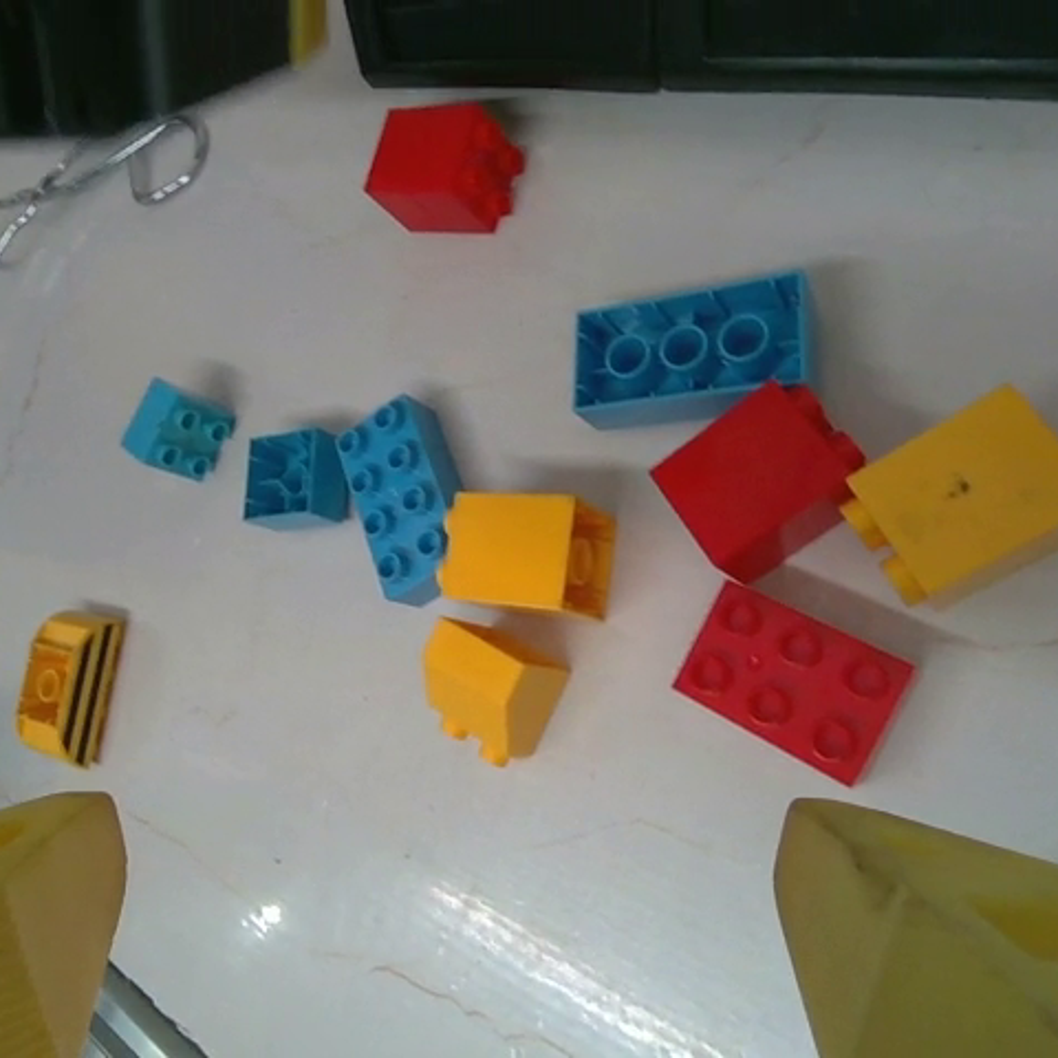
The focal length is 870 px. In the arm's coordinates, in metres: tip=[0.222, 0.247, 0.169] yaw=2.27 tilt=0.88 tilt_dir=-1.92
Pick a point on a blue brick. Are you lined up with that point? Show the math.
Blue brick: pixel (395, 457)
Spot straight below the gripper: (764, 794)
Error right in the picture ≈ -0.104 m
Error up in the picture ≈ 0.105 m
Picture right, in the arm's axes = (cos(yaw), sin(yaw)) = (cos(2.27), sin(2.27)) = (-0.644, 0.765)
Picture up, in the arm's axes = (-sin(yaw), cos(yaw)) = (-0.765, -0.644)
Move = error right · picture right + error up · picture up = -0.104 · (-0.644, 0.765) + 0.105 · (-0.765, -0.644) = (-0.013, -0.147) m
New position = tip + move = (0.222, 0.247) + (-0.013, -0.147) = (0.209, 0.100) m
Length of the move = √((-0.013)² + (-0.147)²) = 0.148 m
Lined up (within 0.02 m)? 0.148 ≥ 0.02, so no
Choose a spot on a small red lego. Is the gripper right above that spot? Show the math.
Small red lego: pixel (446, 166)
Spot straight below the gripper: (764, 794)
Error right in the picture ≈ -0.077 m
Error up in the picture ≈ 0.198 m
Picture right, in the arm's axes = (cos(yaw), sin(yaw)) = (cos(2.27), sin(2.27)) = (-0.644, 0.765)
Picture up, in the arm's axes = (-sin(yaw), cos(yaw)) = (-0.765, -0.644)
Move = error right · picture right + error up · picture up = -0.077 · (-0.644, 0.765) + 0.198 · (-0.765, -0.644) = (-0.102, -0.186) m
New position = tip + move = (0.222, 0.247) + (-0.102, -0.186) = (0.120, 0.061) m
Length of the move = √((-0.102)² + (-0.186)²) = 0.212 m
Lined up (within 0.02 m)? 0.212 ≥ 0.02, so no
